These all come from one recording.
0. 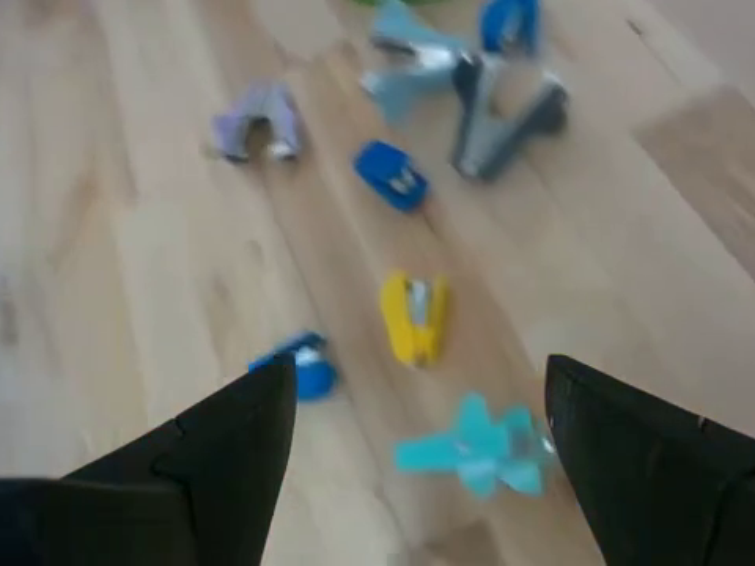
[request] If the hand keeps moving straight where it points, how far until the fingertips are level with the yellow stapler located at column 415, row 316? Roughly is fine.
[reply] 10cm.
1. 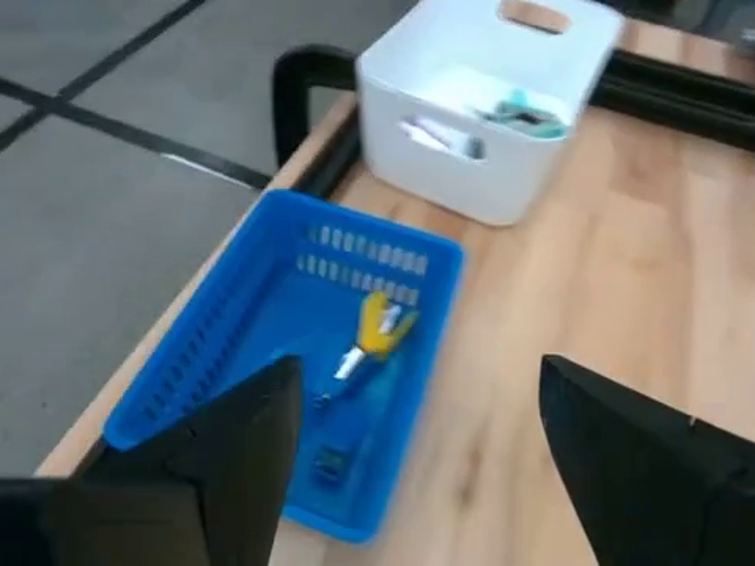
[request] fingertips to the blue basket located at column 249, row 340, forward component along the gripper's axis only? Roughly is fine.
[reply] 16cm.
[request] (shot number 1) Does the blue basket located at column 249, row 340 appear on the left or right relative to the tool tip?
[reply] Left.
